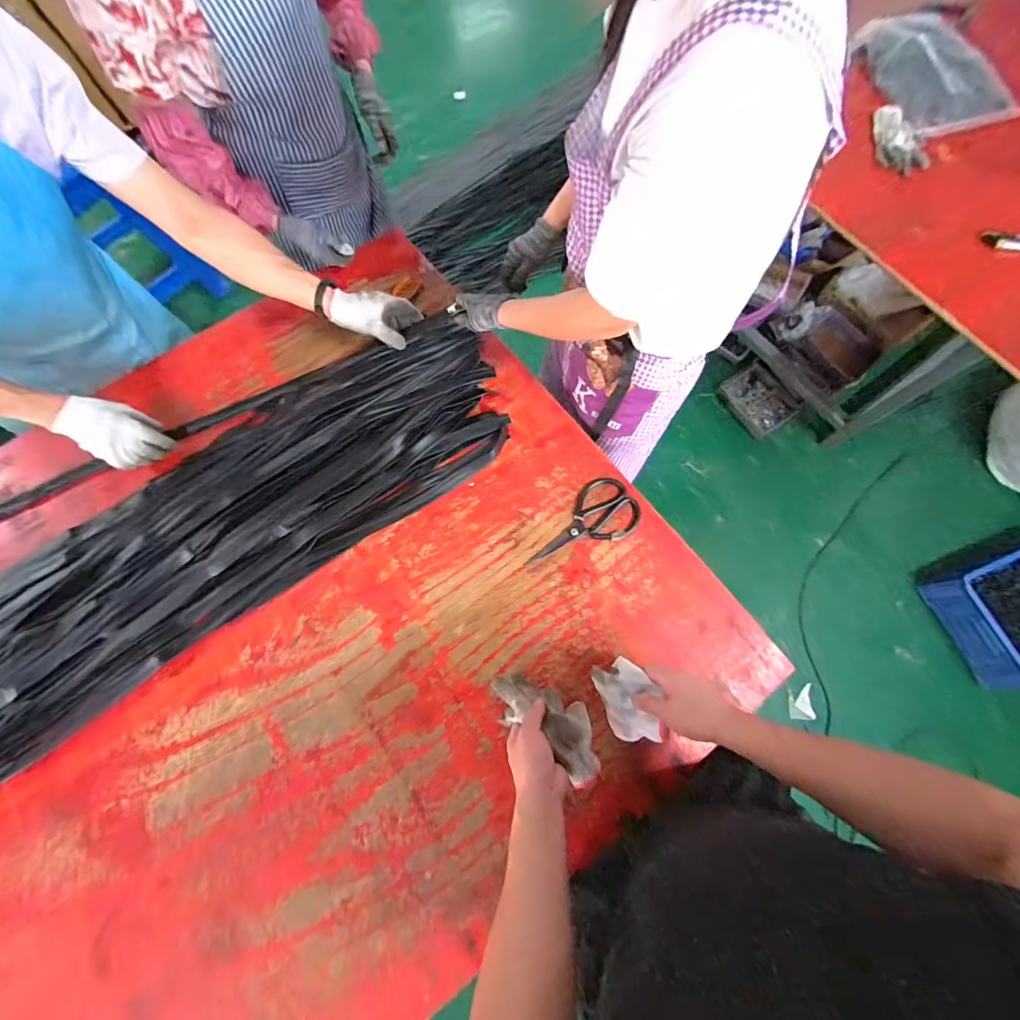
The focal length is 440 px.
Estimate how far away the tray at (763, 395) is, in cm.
165.0
